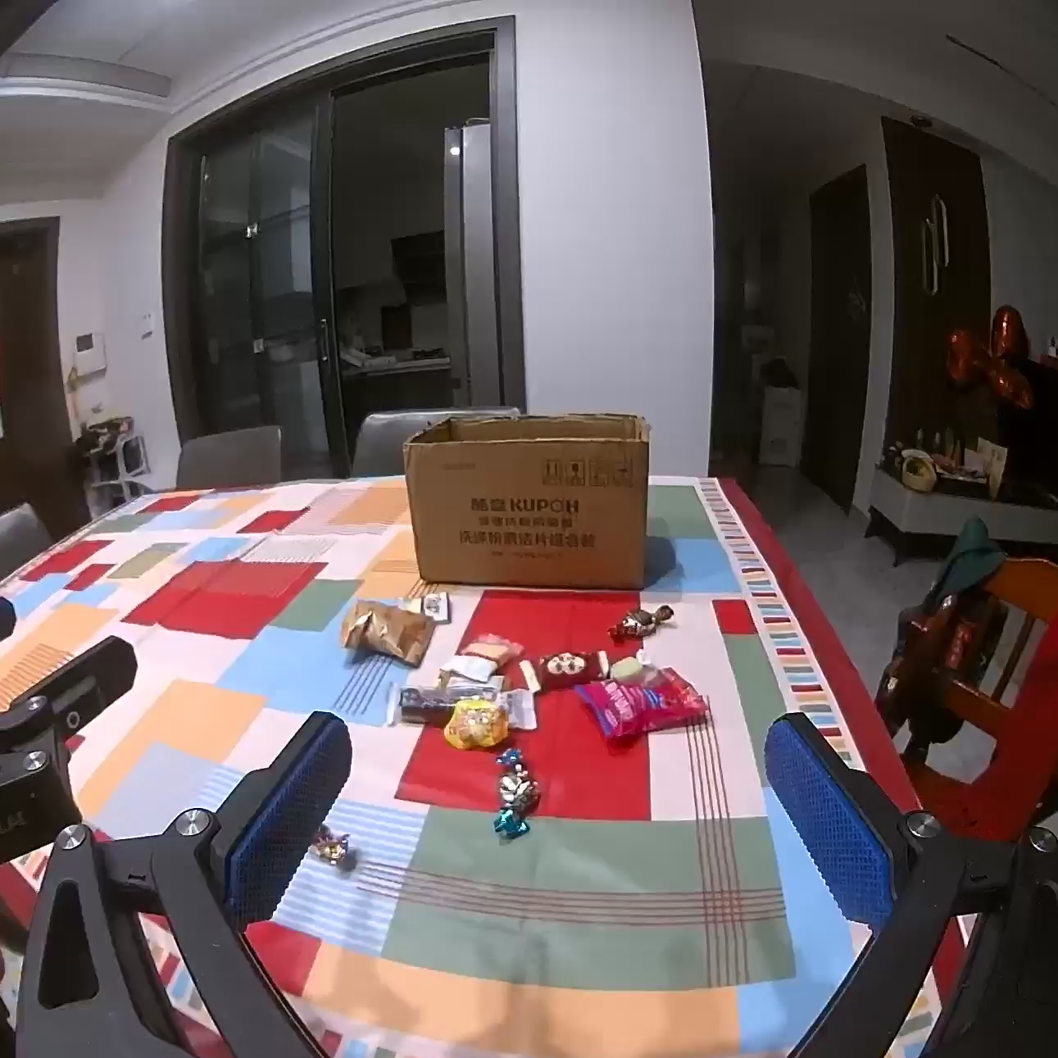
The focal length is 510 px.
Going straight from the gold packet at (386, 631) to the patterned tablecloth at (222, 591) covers 30.1 centimeters.
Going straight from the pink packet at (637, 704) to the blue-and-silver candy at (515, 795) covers 10.3 centimeters.
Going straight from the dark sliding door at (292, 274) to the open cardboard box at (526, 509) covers 178.9 centimeters.
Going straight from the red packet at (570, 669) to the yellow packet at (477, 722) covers 8.6 centimeters.
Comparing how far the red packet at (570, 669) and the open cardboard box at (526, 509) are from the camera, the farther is the open cardboard box.
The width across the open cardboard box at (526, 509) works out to 23.4 centimeters.
